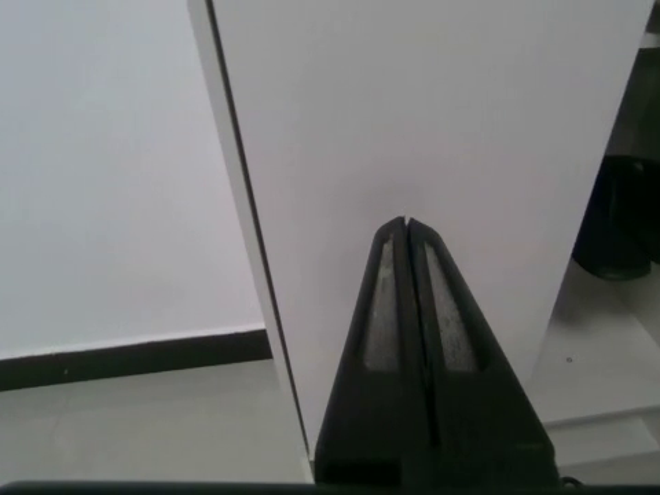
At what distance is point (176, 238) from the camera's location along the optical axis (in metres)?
0.561

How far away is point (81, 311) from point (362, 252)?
0.492 m

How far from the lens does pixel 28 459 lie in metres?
0.614

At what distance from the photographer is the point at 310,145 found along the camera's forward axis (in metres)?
0.230

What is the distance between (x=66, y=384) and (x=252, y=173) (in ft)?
2.007

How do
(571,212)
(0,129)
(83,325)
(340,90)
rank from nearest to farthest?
1. (340,90)
2. (571,212)
3. (0,129)
4. (83,325)

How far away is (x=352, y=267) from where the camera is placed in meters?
0.282

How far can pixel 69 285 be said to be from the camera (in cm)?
59.2

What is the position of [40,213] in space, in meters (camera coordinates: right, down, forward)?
(-0.320, -0.037, 0.531)

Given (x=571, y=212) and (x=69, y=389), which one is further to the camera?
(x=69, y=389)

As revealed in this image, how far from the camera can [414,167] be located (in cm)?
24.6

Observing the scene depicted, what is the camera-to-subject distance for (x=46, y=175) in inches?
19.88

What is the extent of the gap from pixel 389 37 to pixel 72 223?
1.534 feet

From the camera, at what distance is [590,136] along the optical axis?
0.249 m

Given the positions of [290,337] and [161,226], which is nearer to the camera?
[290,337]

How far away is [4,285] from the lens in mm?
586

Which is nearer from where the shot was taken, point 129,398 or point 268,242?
point 268,242

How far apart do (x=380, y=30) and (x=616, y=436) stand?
0.588m

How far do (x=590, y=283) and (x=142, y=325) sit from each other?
0.617 m

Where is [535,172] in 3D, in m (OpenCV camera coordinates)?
(0.122, -0.044, 0.258)

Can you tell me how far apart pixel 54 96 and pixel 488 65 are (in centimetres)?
42.1

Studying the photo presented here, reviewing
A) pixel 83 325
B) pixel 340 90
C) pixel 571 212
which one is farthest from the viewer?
pixel 83 325

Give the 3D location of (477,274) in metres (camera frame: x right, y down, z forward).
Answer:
(0.101, 0.018, 0.301)
